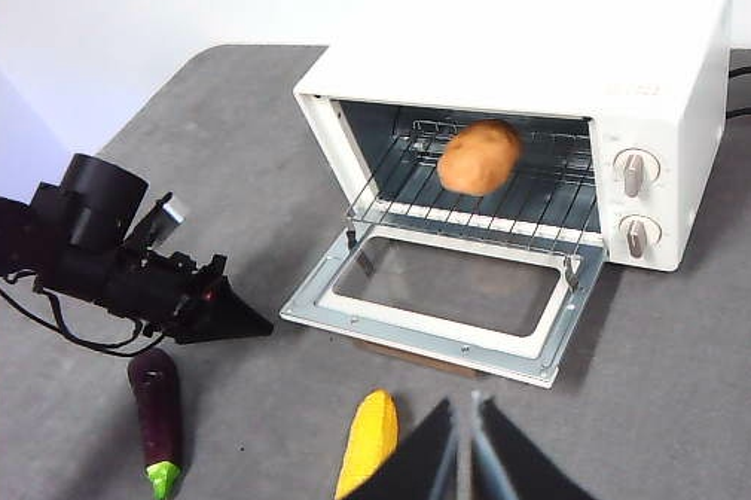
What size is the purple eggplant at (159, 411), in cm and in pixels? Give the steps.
Actual size ≈ 14.8 cm
Edge pixels: (149, 351), (173, 492)
Size in the image = √((173 - 149)² + (492 - 351)²) = 143 px
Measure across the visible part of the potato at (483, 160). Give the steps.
Actual size ≈ 6.6 cm
Edge pixels: (448, 143), (511, 174)
Size in the image = √((511 - 448)² + (174 - 143)²) = 70 px
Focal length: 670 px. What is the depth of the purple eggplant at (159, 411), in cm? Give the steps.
Depth = focal length × actual size / size in the image = 670 × 14.8 / 143 = 69.3 cm
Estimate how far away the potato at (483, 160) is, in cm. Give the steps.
Depth = focal length × actual size / size in the image = 670 × 6.6 / 70 = 63.2 cm
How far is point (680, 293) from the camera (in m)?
0.642
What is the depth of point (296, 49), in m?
1.102
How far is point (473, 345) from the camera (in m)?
0.593
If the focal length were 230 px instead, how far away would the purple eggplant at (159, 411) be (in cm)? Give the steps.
Depth = focal length × actual size / size in the image = 230 × 14.8 / 143 = 23.8 cm
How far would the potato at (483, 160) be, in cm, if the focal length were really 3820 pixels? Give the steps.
Depth = focal length × actual size / size in the image = 3820 × 6.6 / 70 = 360.2 cm
